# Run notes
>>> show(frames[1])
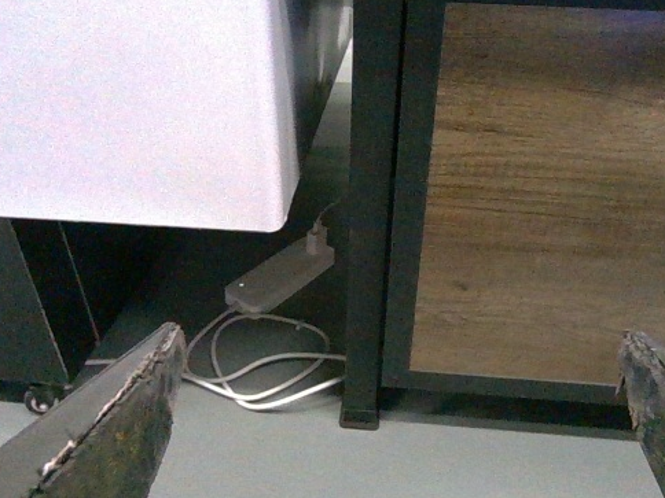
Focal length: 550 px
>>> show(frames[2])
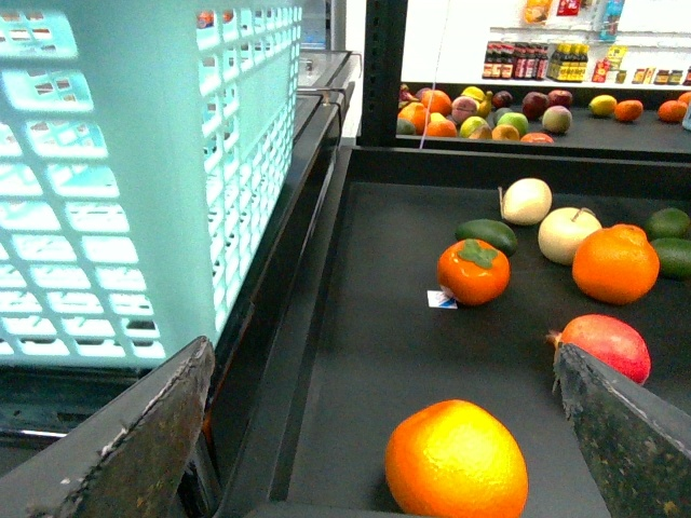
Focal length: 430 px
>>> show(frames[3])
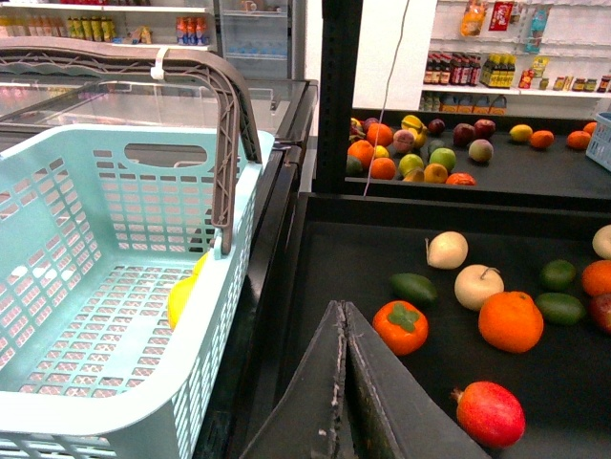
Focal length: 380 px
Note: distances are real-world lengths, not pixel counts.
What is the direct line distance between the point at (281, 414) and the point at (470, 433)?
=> Approximately 0.52 m.
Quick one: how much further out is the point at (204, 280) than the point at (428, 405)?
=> Approximately 0.17 m.
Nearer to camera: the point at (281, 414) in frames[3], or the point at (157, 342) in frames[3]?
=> The point at (281, 414) in frames[3].
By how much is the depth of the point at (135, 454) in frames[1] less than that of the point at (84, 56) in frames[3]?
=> 0.17 m.
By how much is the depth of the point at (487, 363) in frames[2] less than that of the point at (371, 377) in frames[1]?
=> 0.20 m.
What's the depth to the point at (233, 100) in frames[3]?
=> Approximately 0.25 m.
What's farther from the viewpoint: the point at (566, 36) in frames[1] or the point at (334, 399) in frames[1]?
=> The point at (334, 399) in frames[1].
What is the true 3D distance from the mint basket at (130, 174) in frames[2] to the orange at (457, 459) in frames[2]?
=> Approximately 0.26 m.
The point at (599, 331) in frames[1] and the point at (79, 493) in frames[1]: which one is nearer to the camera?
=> The point at (79, 493) in frames[1].
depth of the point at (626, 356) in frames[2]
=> Approximately 0.41 m.
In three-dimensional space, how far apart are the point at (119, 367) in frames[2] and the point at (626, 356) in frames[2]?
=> Approximately 0.43 m.
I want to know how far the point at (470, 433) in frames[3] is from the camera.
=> Approximately 0.48 m.
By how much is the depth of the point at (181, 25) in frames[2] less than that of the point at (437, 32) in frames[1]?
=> 0.28 m.
